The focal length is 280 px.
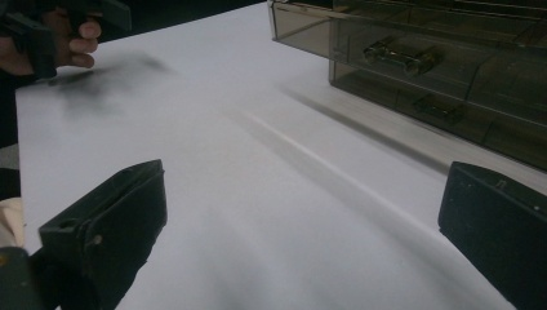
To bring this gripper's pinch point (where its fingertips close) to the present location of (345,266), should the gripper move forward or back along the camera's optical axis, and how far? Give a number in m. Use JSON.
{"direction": "forward", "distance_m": 0.032}

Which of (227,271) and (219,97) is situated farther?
(219,97)

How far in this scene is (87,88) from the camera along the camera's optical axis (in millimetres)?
350

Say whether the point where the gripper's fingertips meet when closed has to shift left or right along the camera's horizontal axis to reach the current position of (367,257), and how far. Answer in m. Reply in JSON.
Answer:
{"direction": "right", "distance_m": 0.041}

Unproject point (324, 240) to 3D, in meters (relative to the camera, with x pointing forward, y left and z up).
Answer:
(0.158, -0.029, -0.048)

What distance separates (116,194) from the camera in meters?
0.067

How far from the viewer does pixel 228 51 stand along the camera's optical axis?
0.413 meters

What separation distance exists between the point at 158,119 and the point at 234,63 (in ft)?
0.471

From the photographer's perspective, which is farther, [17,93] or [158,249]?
[17,93]

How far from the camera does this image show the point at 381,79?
0.813ft

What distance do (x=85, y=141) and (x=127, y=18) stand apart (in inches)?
6.10

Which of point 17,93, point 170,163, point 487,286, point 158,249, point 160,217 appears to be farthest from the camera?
point 17,93

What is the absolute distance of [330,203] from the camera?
178 millimetres

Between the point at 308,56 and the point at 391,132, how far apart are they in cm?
18.9

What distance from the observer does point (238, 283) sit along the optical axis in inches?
5.60

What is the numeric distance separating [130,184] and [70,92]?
14.12 inches

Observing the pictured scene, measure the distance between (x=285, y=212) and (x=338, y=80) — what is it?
17.2 cm

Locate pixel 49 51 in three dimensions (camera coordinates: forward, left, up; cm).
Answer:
(25.6, 20.6, 9.5)

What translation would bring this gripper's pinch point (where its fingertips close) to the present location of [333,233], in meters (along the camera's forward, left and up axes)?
(0.049, -0.026, -0.038)

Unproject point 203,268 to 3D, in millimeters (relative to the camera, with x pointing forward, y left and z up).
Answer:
(150, 38, -61)

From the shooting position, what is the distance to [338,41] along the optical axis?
0.574 feet

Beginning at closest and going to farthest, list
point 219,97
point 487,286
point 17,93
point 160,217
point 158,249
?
point 160,217 < point 487,286 < point 158,249 < point 219,97 < point 17,93

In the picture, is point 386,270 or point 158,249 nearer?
point 386,270

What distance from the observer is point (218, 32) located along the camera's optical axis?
490mm

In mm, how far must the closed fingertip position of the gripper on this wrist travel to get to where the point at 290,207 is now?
71

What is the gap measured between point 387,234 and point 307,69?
0.238m

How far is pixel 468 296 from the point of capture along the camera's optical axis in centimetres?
12.9
